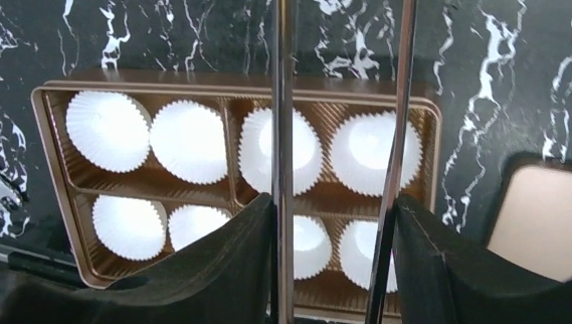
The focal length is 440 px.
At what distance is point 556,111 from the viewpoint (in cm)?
31.3

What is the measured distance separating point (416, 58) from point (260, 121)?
132mm

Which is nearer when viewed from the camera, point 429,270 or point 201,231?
point 429,270

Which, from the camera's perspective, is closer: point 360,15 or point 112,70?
point 360,15

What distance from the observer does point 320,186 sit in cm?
37.1

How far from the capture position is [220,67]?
1.240 ft

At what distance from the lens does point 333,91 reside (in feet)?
1.009

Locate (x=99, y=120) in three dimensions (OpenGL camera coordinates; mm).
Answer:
(-158, 36, -391)

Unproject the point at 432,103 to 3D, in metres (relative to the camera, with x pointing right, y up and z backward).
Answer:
(0.101, 0.040, -0.289)

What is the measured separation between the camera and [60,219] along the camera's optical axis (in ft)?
1.656

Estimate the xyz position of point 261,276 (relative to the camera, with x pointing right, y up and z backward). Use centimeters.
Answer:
(-0.6, -3.2, -12.6)

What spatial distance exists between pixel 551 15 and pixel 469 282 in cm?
29.9

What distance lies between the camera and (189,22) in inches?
14.50

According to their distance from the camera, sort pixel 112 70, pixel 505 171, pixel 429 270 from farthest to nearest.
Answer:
pixel 112 70
pixel 505 171
pixel 429 270

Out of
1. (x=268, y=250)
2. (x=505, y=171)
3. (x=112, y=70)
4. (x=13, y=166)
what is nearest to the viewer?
(x=268, y=250)

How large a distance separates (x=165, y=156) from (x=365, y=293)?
21.5cm

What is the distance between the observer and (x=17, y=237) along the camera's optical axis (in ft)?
1.759

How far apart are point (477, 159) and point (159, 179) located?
0.917 ft

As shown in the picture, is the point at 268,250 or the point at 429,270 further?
the point at 268,250

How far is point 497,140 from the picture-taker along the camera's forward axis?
33.5cm

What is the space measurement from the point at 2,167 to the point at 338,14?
0.392 metres

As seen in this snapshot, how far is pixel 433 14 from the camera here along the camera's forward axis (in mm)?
310

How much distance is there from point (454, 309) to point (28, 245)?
0.568 meters
